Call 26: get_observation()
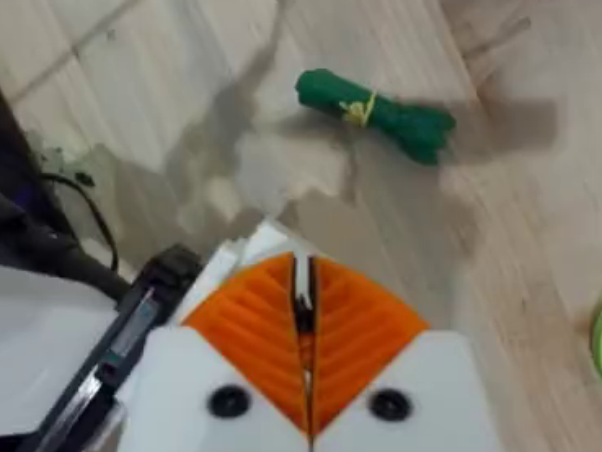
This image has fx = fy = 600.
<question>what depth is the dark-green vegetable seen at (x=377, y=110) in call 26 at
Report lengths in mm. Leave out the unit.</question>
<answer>365</answer>
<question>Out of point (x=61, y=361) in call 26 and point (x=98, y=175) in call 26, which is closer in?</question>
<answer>point (x=61, y=361) in call 26</answer>
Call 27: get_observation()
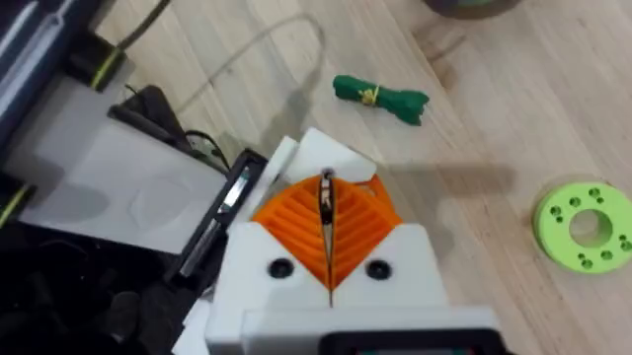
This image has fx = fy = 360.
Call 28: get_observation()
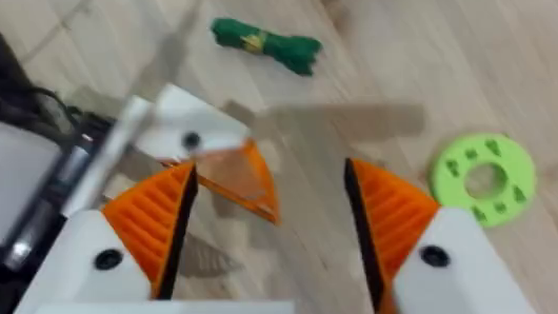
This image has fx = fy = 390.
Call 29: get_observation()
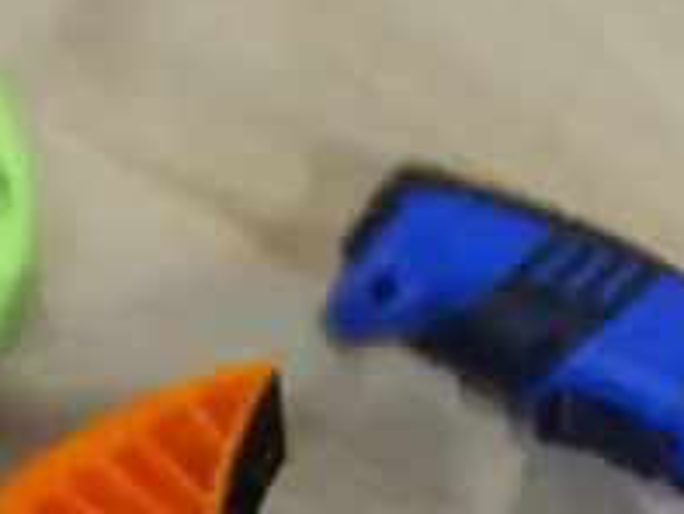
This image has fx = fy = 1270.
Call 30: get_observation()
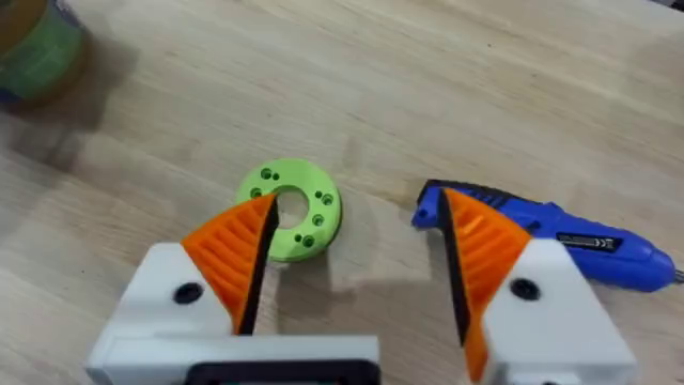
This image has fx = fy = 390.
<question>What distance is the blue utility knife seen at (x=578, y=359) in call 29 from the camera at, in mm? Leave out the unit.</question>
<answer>278</answer>
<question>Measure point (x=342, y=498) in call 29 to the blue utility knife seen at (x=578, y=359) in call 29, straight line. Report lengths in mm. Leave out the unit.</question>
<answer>65</answer>
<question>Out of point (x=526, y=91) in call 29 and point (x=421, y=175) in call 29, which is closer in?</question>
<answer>point (x=421, y=175) in call 29</answer>
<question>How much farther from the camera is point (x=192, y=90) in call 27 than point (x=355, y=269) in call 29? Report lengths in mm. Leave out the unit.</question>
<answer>161</answer>
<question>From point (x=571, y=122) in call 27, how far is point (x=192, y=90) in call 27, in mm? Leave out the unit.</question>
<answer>421</answer>
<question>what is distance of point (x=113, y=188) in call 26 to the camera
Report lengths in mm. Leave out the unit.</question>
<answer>412</answer>
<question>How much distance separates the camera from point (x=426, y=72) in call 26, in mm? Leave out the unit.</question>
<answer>379</answer>
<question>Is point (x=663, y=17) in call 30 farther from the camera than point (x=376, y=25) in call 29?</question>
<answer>yes</answer>
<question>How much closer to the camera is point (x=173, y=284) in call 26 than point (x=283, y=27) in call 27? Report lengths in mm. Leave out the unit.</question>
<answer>198</answer>
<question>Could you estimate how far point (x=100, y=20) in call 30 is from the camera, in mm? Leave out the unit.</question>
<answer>410</answer>
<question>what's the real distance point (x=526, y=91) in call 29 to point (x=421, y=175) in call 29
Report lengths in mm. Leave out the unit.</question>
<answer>58</answer>
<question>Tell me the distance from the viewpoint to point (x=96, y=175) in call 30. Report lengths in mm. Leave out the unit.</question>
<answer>357</answer>
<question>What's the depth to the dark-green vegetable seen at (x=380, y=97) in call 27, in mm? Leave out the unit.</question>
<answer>379</answer>
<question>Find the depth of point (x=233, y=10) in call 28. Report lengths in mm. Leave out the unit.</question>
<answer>366</answer>
